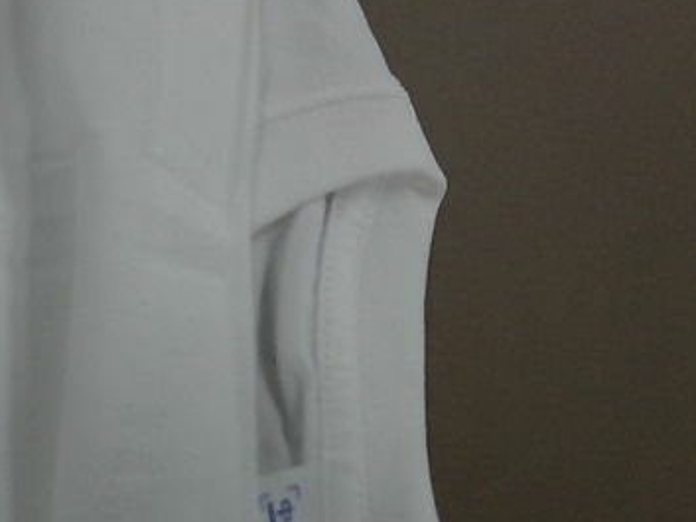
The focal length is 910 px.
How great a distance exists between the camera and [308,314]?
189mm

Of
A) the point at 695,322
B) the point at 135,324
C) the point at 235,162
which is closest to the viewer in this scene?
the point at 135,324

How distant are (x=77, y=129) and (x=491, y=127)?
0.11 meters

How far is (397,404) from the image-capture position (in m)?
0.19

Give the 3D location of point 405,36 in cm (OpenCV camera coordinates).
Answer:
(1.5, -5.7, 22.9)

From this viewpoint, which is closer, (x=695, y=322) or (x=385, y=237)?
(x=385, y=237)

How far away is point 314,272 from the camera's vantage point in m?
0.19

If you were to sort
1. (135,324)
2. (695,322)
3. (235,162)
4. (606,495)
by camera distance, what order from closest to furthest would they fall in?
(135,324) → (235,162) → (606,495) → (695,322)

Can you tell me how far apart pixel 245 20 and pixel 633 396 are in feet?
0.44

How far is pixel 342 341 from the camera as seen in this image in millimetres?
191

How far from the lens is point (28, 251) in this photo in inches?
6.42

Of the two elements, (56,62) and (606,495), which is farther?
(606,495)

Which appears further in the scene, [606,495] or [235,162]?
[606,495]

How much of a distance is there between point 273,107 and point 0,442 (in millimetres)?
90

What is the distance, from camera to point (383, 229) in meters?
0.21

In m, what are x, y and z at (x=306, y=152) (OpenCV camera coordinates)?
(-0.009, -0.024, 0.200)

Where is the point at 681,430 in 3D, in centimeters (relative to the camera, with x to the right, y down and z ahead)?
(8.5, 4.3, 23.8)

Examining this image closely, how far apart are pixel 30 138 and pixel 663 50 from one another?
195 mm

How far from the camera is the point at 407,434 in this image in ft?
0.64

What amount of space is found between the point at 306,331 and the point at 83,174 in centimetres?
5.5

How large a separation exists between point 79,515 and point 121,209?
0.184 ft

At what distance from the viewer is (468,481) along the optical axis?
0.20 m

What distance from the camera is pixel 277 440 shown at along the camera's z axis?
17.8 cm
